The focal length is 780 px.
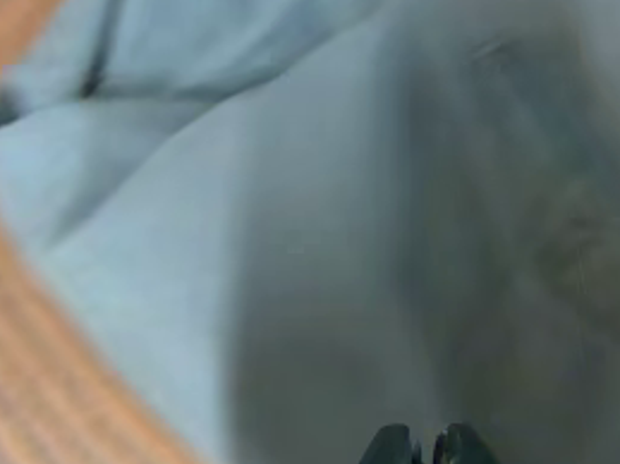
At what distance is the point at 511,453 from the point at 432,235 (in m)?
0.07

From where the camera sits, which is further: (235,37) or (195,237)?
(235,37)

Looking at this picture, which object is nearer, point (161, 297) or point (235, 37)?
point (161, 297)

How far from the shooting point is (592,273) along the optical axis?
0.737ft

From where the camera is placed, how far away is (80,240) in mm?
204

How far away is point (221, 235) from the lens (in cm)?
20.7

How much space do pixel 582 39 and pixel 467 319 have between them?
10.1cm

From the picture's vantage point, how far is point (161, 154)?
0.690ft

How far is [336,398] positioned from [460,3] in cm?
12.8

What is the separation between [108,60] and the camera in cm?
22.3

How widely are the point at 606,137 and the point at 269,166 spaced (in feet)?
0.35

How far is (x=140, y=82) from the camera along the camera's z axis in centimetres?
22.1

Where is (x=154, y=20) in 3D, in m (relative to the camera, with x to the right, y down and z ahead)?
(-0.044, -0.061, 0.229)

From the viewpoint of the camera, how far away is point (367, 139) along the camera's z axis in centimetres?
22.4

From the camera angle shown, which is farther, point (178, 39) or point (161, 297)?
point (178, 39)

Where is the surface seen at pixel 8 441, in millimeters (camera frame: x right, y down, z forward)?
(-75, 53, 213)

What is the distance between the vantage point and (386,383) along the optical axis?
217 mm

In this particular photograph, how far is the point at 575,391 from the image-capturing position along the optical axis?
0.22 metres

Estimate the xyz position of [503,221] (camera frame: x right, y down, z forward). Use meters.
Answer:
(0.058, -0.003, 0.228)

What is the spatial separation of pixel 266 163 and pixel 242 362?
0.172 ft

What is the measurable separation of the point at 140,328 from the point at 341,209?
0.200 feet
